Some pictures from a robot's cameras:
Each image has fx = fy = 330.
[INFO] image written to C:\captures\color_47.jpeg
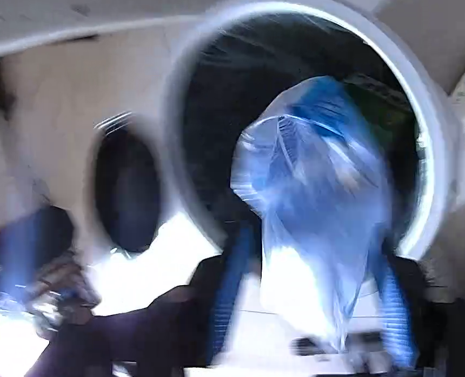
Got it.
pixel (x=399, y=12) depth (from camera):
0.352 m
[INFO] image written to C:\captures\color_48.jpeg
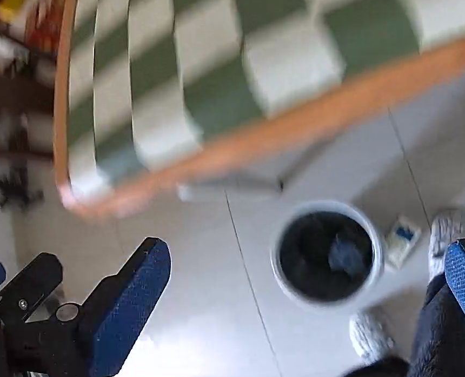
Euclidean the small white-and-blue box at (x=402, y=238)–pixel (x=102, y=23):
0.884 m
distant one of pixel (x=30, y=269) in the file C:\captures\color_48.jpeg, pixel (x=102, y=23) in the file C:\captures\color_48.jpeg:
pixel (x=102, y=23) in the file C:\captures\color_48.jpeg
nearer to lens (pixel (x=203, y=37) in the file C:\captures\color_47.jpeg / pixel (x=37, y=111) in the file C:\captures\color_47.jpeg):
pixel (x=203, y=37) in the file C:\captures\color_47.jpeg
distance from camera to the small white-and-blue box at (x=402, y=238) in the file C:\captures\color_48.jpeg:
0.848 m
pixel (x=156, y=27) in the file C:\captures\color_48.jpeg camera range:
0.369 m
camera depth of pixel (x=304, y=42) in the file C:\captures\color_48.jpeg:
0.266 m
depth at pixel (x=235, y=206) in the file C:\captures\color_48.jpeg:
1.146 m
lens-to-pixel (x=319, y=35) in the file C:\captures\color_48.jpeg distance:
0.260 m
